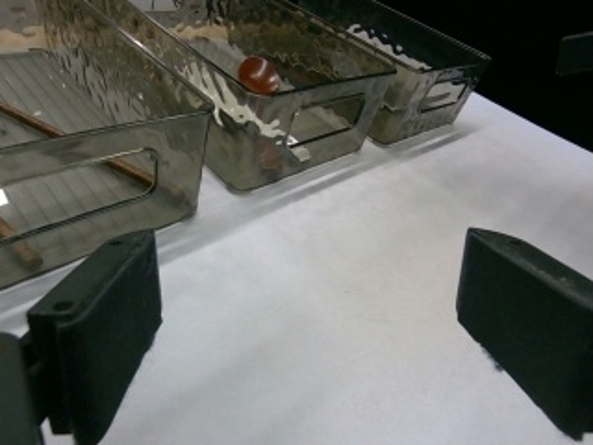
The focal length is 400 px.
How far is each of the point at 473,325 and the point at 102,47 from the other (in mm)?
295

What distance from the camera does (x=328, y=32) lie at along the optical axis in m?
0.363

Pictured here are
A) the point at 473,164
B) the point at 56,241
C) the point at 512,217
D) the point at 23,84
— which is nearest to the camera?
the point at 56,241

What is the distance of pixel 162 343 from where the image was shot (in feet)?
0.616

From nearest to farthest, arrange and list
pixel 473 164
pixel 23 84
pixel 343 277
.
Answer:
pixel 343 277, pixel 23 84, pixel 473 164

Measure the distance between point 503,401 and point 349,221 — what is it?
0.142m

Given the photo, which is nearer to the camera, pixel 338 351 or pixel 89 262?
pixel 89 262

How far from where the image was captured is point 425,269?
0.905 ft

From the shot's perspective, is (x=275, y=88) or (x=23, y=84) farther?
(x=275, y=88)

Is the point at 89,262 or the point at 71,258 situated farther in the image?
the point at 71,258

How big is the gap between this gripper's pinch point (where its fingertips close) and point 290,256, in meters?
0.140

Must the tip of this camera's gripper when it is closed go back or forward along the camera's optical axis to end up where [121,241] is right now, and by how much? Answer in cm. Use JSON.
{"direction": "back", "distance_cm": 2.4}

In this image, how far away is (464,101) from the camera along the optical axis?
1.482ft

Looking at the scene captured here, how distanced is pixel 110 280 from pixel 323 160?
10.83 inches

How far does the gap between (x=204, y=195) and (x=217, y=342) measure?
0.112m

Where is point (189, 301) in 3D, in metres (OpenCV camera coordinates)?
(-0.056, 0.041, 0.209)

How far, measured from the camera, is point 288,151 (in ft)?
0.946

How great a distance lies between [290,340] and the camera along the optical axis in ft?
0.682

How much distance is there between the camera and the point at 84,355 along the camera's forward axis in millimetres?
62

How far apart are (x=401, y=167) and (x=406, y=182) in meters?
0.023

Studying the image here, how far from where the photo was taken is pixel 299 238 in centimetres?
26.7

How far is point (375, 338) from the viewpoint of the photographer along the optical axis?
22.4 cm

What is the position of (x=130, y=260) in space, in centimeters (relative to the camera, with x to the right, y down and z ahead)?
(-3.4, 0.8, 8.2)

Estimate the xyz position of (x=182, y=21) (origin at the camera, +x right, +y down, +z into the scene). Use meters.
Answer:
(-0.130, -0.229, 0.451)

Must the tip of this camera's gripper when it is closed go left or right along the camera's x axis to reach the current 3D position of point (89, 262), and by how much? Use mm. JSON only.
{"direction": "left", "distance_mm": 46}

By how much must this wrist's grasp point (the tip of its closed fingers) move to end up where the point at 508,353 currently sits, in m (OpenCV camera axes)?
(0.037, 0.018, -0.033)

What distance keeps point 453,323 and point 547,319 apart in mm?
187
